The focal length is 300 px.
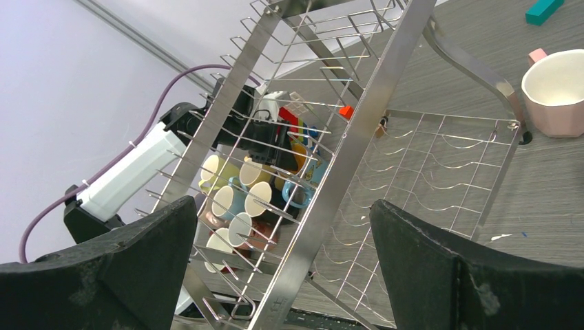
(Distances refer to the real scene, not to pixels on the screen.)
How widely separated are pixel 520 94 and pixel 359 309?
1.537ft

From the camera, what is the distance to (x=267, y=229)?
700 millimetres

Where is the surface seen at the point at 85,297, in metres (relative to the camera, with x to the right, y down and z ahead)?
(-0.047, 0.030, 0.068)

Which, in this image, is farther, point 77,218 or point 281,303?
point 77,218

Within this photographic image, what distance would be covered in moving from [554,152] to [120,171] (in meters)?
0.673

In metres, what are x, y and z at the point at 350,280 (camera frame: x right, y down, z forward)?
(0.119, 0.215, 0.571)

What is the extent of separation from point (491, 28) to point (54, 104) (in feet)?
3.479

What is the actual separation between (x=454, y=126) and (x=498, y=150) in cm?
8.8

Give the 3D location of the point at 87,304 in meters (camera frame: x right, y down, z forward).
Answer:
(-0.047, 0.032, 0.070)

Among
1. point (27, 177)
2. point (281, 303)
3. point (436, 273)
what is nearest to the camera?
point (436, 273)

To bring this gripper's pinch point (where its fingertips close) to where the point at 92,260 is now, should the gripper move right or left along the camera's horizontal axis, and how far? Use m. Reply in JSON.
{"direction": "left", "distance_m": 0.045}

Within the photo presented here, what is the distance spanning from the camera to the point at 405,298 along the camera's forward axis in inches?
4.17

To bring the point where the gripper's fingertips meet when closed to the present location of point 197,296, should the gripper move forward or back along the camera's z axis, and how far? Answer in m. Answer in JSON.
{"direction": "forward", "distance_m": 0.121}

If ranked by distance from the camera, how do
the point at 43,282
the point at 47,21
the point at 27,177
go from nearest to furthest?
the point at 43,282, the point at 27,177, the point at 47,21

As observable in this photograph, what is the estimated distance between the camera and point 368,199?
0.615 m

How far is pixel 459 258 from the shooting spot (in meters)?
0.074

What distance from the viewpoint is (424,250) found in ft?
0.297

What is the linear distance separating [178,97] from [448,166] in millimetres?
918

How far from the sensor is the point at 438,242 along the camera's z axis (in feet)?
0.289

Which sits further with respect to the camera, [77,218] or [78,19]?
[78,19]

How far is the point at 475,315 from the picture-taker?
0.218ft

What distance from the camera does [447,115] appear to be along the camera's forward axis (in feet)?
1.869

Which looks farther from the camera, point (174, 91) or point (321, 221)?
point (174, 91)

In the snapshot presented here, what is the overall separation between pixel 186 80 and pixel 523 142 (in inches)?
40.85

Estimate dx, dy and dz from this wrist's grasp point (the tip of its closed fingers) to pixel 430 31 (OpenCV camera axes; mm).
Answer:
(163, -172, 182)

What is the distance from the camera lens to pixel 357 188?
0.642m

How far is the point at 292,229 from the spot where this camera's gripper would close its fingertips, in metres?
0.582
